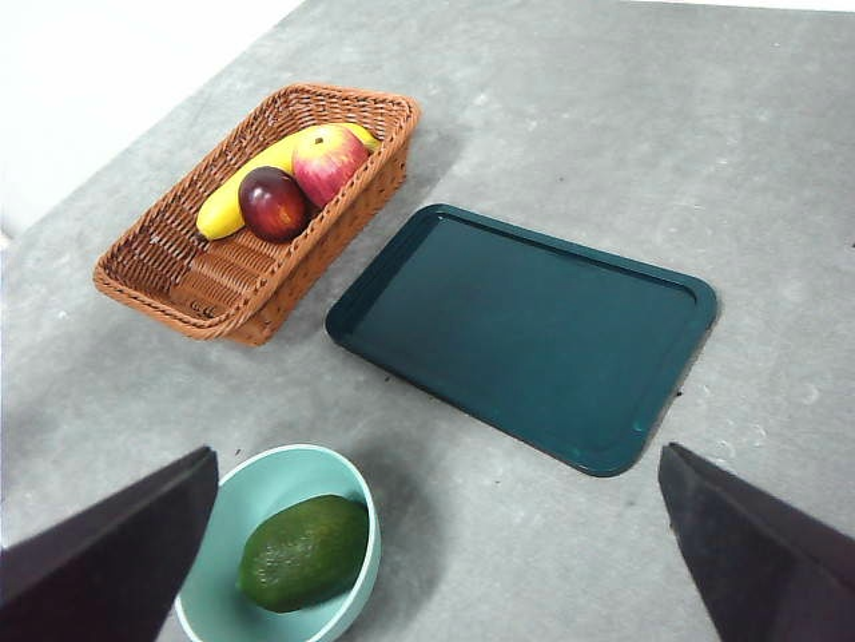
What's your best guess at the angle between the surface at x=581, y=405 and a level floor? 1°.
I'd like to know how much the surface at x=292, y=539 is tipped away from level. 4°.
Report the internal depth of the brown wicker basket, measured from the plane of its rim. 5 centimeters.
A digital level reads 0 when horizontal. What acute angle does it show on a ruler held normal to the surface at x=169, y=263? 30°.
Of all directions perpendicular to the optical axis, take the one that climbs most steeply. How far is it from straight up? 49°.
